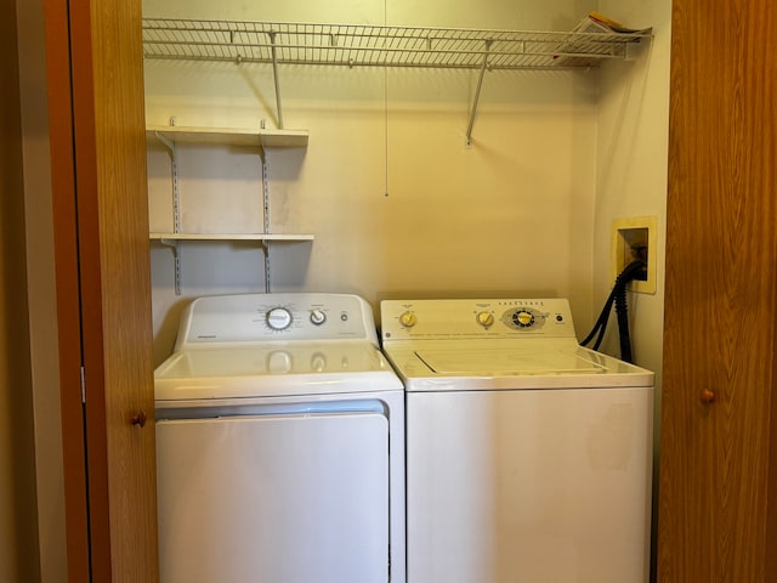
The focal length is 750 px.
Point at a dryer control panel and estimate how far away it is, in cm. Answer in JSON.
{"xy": [277, 320], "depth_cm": 233.5}
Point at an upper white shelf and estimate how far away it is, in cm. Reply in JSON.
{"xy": [380, 44], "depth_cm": 242.4}
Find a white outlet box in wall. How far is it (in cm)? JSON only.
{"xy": [634, 245], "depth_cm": 240.1}
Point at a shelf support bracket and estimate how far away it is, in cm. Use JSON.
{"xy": [175, 208], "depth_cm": 241.5}
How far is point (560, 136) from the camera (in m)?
2.57
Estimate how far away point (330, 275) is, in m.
2.50
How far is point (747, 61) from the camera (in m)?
1.49
